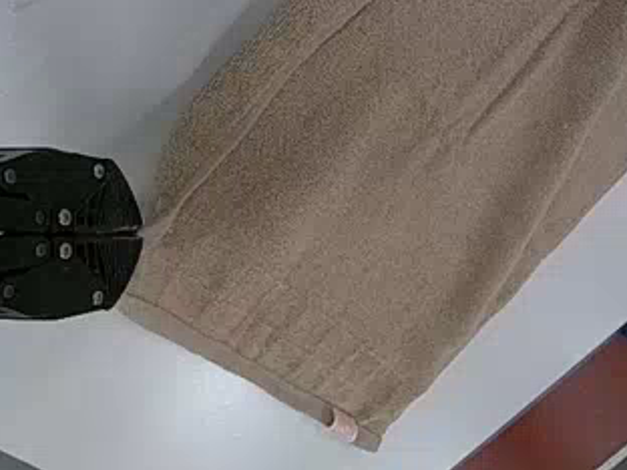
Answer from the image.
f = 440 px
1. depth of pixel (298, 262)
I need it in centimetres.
28cm
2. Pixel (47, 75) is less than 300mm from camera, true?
Yep
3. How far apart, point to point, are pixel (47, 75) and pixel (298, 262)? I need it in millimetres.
175mm
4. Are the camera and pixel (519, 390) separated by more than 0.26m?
Yep
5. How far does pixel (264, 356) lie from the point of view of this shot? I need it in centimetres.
30cm
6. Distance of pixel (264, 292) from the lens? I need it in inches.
11in
